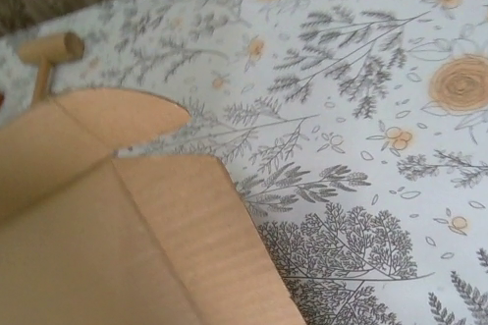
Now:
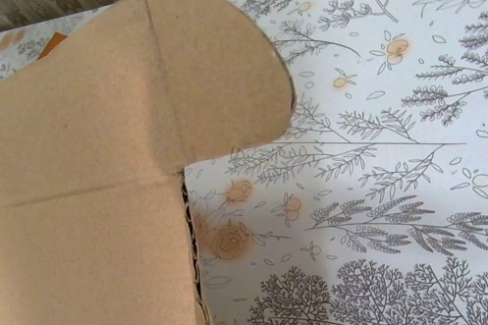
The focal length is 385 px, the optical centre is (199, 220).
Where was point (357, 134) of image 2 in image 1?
[240, 122]
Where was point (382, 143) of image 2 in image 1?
[261, 126]
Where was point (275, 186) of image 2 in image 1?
hidden
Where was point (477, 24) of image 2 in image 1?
[308, 21]
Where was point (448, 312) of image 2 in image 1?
[335, 245]
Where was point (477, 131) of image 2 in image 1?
[326, 103]
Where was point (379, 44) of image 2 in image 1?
[241, 47]
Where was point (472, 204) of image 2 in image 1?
[334, 159]
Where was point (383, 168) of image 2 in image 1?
[266, 145]
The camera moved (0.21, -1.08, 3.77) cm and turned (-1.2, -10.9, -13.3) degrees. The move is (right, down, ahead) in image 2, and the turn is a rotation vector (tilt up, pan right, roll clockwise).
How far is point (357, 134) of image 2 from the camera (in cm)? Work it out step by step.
Match in image 1: (240, 122)
Lens distortion: small
Without the rotation = (240, 122) rotated by (1.2, 10.9, 13.3) degrees = (340, 130)
Parallax in x = 340 - 357 = -17 px
Pixels from centre = 340 - 199 = 141 px
Depth = (focal length * move right - pixels from centre * move ahead) / parallax = (385 * 0.21 - 141 * 3.77) / (-17) = (80.85 - 531.57) / (-17) = -450.72 / (-17) = 26.5 cm
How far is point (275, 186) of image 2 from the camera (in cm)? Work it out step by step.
Match in image 1: hidden, so can't triangulate
Depth by eye ~ 27.7 cm
